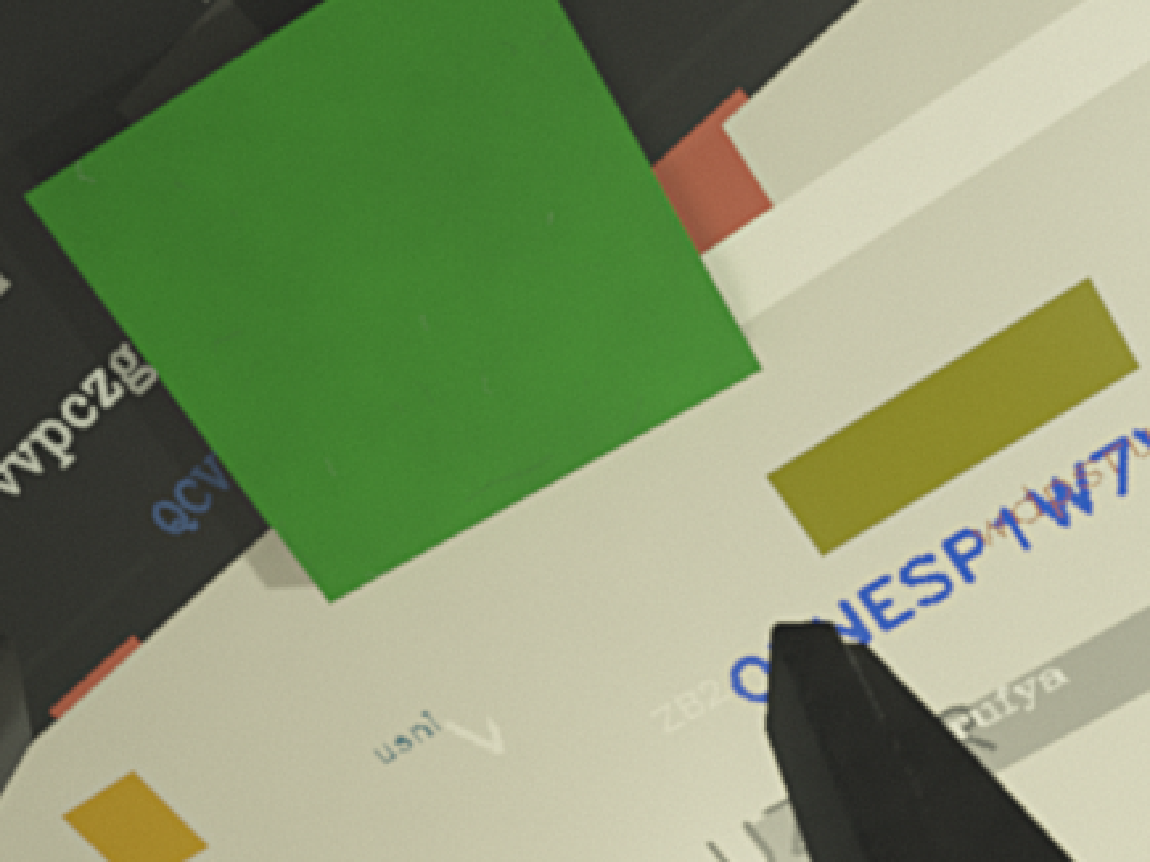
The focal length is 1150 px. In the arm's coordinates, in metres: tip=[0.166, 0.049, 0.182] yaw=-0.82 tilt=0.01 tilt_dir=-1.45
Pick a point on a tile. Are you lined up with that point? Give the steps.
Tile: pixel (403, 257)
Spot straight below the gripper: (437, 311)
Offset right in the picture ≈ -0.007 m
Offset up in the picture ≈ 0.010 m
Picture right, in the arm's axes = (cos(yaw), sin(yaw)) = (cos(-0.82), sin(-0.82)) = (0.682, -0.731)
Picture up, in the arm's axes = (-sin(yaw), cos(yaw)) = (0.731, 0.682)
Move = offset right · picture right + offset up · picture up = -0.007 · (0.682, -0.731) + 0.010 · (0.731, 0.682) = (0.003, 0.012) m
New position = tip + move = (0.166, 0.049) + (0.003, 0.012) = (0.169, 0.061) m
Length of the move = √(0.003² + 0.012²) = 0.012 m
Lined up (within 0.02 m)? 0.012 < 0.02, so yes
